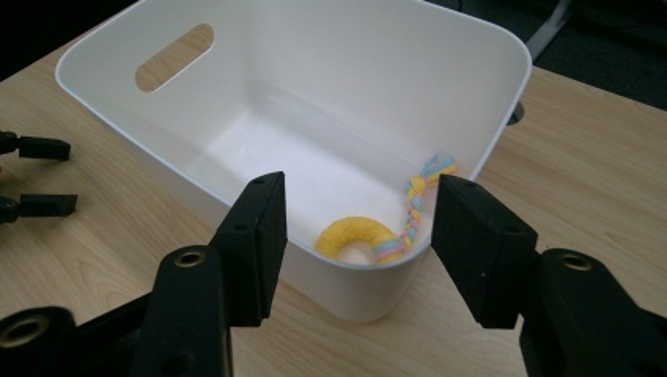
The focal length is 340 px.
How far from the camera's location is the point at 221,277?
0.064m

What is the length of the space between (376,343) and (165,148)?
25.2cm

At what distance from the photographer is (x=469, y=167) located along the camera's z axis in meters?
0.285

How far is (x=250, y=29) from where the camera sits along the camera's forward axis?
328mm

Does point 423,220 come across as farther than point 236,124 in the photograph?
No

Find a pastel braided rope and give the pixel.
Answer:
[416,206]

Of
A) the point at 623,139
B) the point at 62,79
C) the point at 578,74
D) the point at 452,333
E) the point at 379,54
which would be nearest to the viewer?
the point at 62,79

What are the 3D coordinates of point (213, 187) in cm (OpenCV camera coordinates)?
(-11.7, 0.0, 33.4)

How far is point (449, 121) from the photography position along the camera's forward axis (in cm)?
28.0

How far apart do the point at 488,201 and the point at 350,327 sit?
205 mm

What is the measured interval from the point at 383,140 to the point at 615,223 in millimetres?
215

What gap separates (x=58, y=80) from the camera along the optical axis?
0.203 meters

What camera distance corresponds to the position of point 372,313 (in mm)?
215

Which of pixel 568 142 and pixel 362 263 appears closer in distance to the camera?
pixel 362 263

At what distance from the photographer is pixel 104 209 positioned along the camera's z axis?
1.084 ft

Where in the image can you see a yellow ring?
(356, 233)

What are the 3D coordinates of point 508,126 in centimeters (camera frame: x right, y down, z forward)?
(18.4, -6.5, 35.5)

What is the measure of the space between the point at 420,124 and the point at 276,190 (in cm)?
23.6

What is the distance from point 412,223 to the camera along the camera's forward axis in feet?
0.942
